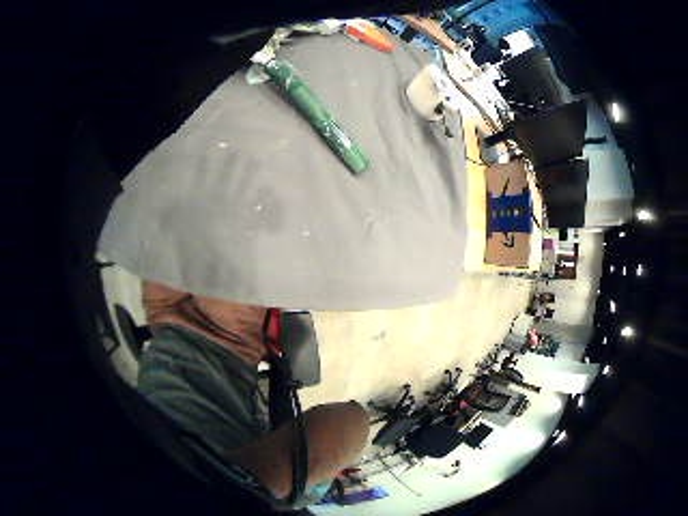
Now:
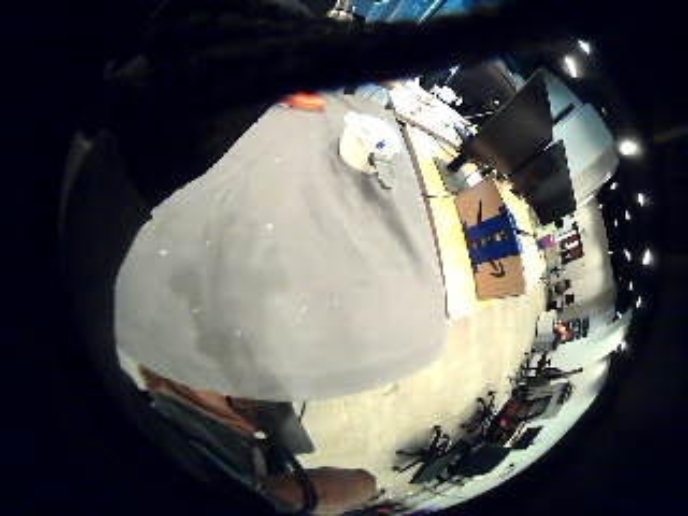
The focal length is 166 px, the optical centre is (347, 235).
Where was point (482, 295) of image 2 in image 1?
[489, 259]
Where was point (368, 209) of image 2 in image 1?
[425, 150]
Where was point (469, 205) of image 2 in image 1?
[497, 178]
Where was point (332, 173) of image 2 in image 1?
[400, 109]
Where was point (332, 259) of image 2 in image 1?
[395, 181]
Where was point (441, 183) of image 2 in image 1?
[477, 151]
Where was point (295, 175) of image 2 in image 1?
[369, 101]
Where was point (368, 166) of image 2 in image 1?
[434, 113]
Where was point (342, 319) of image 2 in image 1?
[396, 234]
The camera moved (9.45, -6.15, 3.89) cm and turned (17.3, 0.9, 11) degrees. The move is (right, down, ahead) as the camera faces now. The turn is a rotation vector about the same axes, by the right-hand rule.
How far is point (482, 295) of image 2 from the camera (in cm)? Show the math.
Same point in image 1: (489, 259)
Lens distortion: too large to triangulate
Estimated depth ≈ 40.1 cm
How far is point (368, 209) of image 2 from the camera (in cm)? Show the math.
Same point in image 1: (425, 150)
Lens distortion: too large to triangulate
Estimated depth ≈ 32.4 cm
